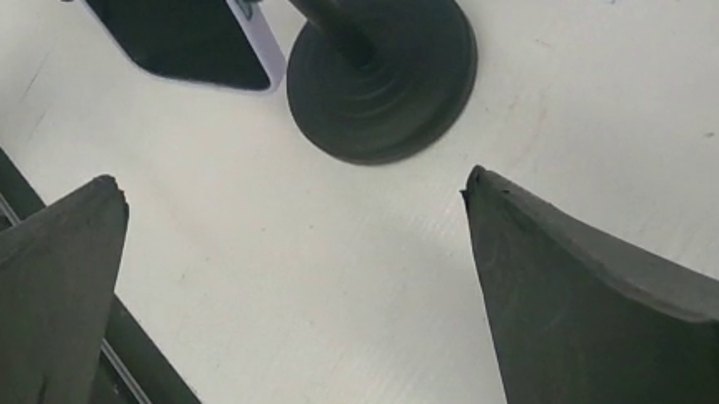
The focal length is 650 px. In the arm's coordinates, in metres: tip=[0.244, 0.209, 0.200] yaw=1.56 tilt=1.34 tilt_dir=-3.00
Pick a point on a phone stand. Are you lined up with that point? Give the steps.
Phone stand: at (383, 63)
Where the gripper would land if it went straight down: (521, 286)
Gap right in the picture ≈ -0.054 m
Gap up in the picture ≈ 0.122 m
Picture right, in the arm's axes = (cos(yaw), sin(yaw)) = (cos(1.56), sin(1.56)) = (0.011, 1.000)
Picture up, in the arm's axes = (-sin(yaw), cos(yaw)) = (-1.000, 0.011)
Move = gap right * picture right + gap up * picture up = -0.054 * (0.011, 1.000) + 0.122 * (-1.000, 0.011) = (-0.123, -0.053) m
Goal = tip + move = (0.244, 0.209) + (-0.123, -0.053) = (0.121, 0.156) m
Length of the move = sqrt((-0.123)^2 + (-0.053)^2) = 0.134 m
Lined up (within 0.02 m)? 0.134 >= 0.02, so no
